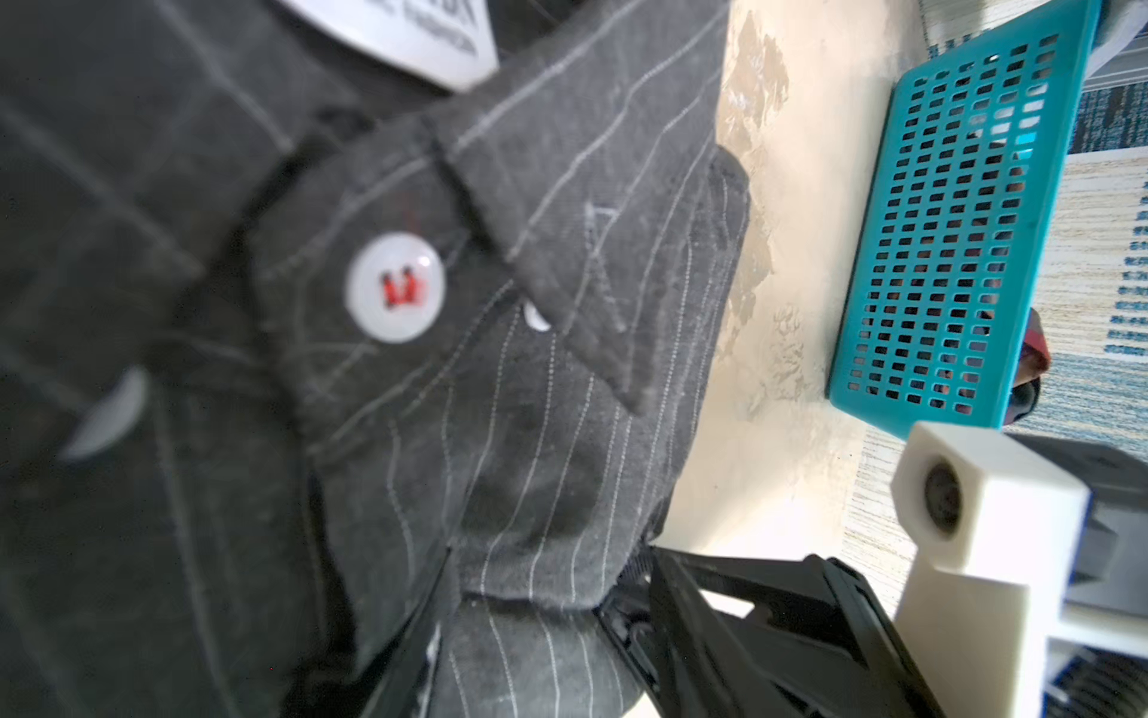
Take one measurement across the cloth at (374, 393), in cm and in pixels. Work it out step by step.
True span ≈ 8.6 cm
Opposite edges: (374, 62), (374, 665)
Span in pixels = 665 − 62 = 603 px
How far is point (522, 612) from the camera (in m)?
0.114
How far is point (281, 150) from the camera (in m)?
0.049
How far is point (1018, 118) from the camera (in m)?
0.283
